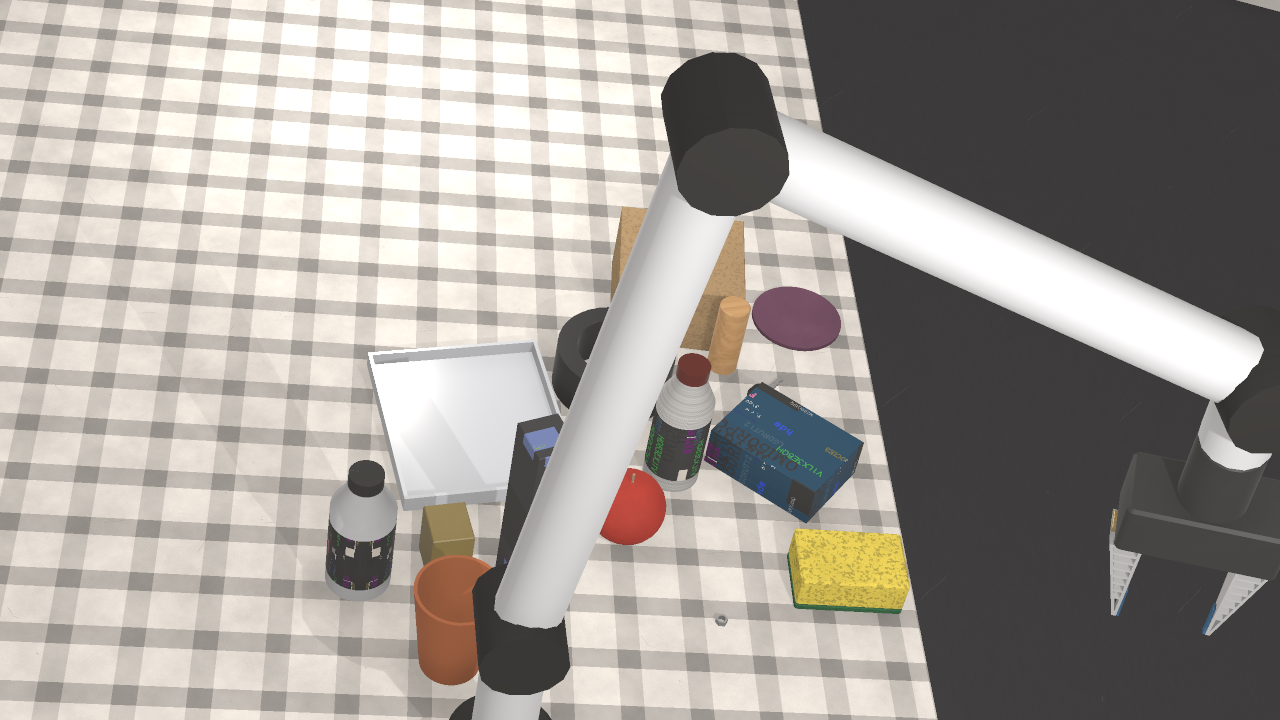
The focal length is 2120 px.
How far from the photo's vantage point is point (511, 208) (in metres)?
2.214

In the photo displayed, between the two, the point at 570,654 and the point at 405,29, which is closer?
the point at 570,654

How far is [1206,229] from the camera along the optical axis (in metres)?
3.542

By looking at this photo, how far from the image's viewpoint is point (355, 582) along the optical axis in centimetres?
179.3

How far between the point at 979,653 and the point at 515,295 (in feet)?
3.284

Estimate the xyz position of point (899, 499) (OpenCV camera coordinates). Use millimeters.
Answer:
(365, 196, 2985)

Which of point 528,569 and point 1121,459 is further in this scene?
point 1121,459

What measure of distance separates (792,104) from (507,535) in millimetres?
806

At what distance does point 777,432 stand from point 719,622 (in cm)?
21.2

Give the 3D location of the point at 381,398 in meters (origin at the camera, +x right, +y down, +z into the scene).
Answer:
(-0.240, 0.036, 1.965)

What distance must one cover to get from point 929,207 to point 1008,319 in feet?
6.653

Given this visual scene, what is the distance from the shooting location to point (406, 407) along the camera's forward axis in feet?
6.495

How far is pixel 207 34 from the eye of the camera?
2.351 metres

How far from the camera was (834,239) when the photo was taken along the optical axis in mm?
2256

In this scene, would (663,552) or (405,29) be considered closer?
(663,552)

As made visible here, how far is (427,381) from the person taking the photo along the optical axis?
79.07 inches

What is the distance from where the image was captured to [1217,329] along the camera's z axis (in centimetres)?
139.6
